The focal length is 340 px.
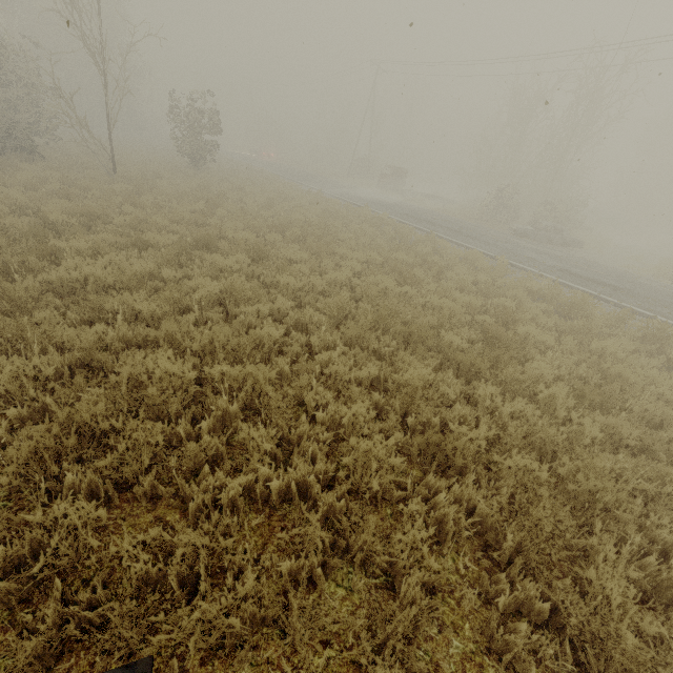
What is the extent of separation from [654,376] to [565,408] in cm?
266

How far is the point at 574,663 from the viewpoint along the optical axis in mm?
2732

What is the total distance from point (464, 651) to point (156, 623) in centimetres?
237

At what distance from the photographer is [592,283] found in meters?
12.9

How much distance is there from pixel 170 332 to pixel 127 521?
8.61 feet

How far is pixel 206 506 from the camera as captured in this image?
3.31m

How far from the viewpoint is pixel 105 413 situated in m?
3.68

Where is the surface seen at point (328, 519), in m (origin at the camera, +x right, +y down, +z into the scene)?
(-0.08, 1.88, 3.45)

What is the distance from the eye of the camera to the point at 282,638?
2.57m

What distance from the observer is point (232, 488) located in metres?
3.25

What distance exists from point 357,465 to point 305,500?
2.18ft

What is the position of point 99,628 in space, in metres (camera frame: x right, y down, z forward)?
(-1.73, 2.13, 2.45)

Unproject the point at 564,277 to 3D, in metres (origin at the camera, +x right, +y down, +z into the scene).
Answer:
(8.91, -2.33, 13.17)

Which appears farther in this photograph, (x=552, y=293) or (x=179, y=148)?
(x=179, y=148)

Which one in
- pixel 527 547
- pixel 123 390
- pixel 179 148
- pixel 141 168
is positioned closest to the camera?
pixel 527 547

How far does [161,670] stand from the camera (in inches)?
91.2

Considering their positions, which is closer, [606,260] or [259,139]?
[606,260]

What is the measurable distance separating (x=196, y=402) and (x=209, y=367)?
49 centimetres

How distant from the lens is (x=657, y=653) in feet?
9.46

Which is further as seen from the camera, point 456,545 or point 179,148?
point 179,148

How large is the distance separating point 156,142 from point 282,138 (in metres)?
32.5

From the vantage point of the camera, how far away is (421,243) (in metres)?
14.0

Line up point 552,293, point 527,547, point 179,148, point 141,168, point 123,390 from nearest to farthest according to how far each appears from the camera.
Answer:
1. point 527,547
2. point 123,390
3. point 552,293
4. point 141,168
5. point 179,148
